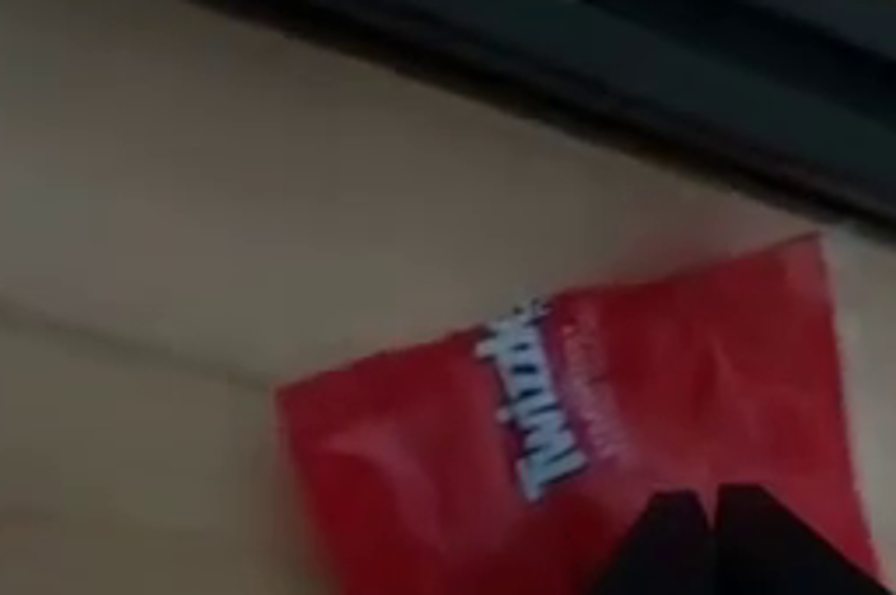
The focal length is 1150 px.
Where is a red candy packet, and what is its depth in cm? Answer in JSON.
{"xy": [481, 446], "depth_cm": 11.6}
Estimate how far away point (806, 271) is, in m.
0.124
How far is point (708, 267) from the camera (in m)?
0.122
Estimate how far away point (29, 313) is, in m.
0.107
